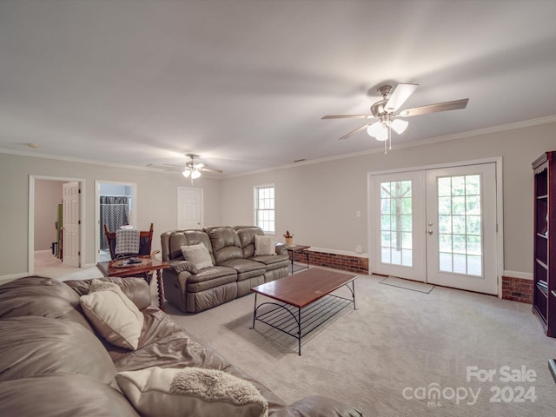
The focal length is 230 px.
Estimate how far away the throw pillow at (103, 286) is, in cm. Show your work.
Endpoints: (88, 292), (122, 291)
Real size ≈ 25.9 cm
Size in the image = √((122 − 88)² + (292 − 291)²) = 34 px
Depth = focal length × real size / size in the image = 230 × 25.9 / 34 = 175.2 cm
